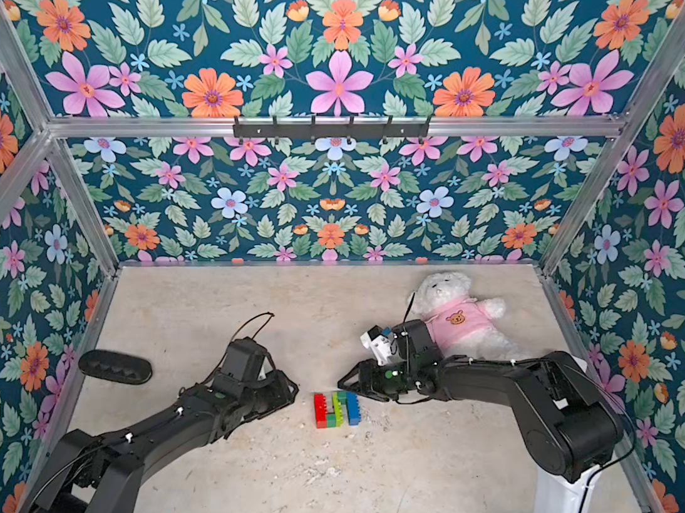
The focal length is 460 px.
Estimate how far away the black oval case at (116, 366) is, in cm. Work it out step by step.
True span ≈ 17.2 cm
Opposite edges: (78, 360), (154, 373)
Span in the image = √((154 - 78)² + (373 - 360)²) = 77 px
Depth = focal length × true span / span in the image = 460 × 17.2 / 77 = 102.8 cm
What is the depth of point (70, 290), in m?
1.09
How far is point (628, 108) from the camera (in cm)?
91.9
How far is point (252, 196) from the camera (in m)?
1.10
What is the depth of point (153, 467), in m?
0.52
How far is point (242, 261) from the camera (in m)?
1.26
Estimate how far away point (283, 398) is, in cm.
80.1
